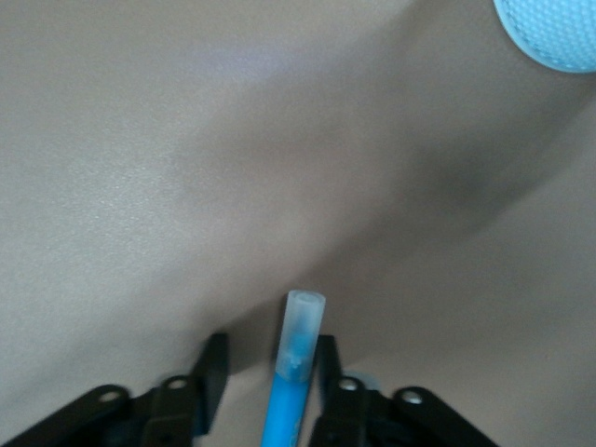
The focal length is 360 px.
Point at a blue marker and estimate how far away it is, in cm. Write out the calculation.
Position in the image: (304, 307)
Edges: (276, 367), (310, 373)
Size in the image = sqrt((310 - 276)^2 + (373 - 367)^2) = 35 px
Actual size: about 1.4 cm
Depth = focal length * actual size / size in the image = 360 * 1.4 / 35 = 14.4 cm
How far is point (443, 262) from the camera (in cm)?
15.4
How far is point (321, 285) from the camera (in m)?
0.153
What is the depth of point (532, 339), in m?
0.163
